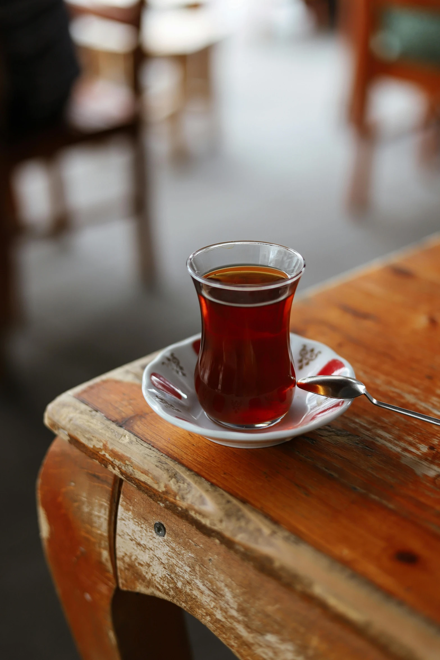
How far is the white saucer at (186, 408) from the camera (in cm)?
44.6
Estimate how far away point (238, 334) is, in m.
0.426
